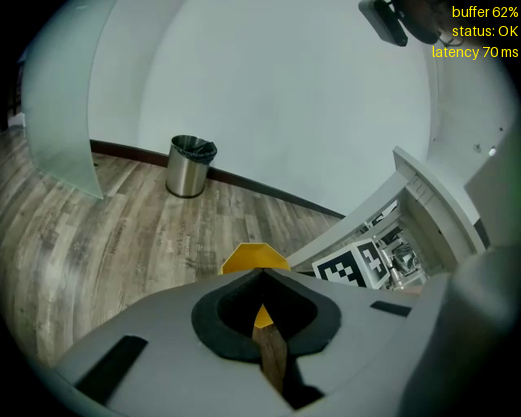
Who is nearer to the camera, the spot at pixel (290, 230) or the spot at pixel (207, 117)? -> the spot at pixel (207, 117)
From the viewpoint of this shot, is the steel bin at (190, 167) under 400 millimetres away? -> no
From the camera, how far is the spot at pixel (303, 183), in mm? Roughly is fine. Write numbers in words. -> one thousand two hundred two millimetres
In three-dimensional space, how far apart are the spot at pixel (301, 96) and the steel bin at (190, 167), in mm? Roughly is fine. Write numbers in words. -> eight hundred one millimetres
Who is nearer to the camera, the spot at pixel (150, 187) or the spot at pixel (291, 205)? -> the spot at pixel (150, 187)
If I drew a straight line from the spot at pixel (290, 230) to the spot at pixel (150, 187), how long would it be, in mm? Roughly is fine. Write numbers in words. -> one thousand fifty-three millimetres
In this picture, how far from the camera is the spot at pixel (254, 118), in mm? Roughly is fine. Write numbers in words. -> six hundred seventy-eight millimetres
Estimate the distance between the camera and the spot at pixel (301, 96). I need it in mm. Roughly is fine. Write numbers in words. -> six hundred nine millimetres
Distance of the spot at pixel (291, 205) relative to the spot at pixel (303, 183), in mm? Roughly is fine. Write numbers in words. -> two hundred eighty-five millimetres
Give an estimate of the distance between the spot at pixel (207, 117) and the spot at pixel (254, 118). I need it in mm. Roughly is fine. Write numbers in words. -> two hundred ninety millimetres
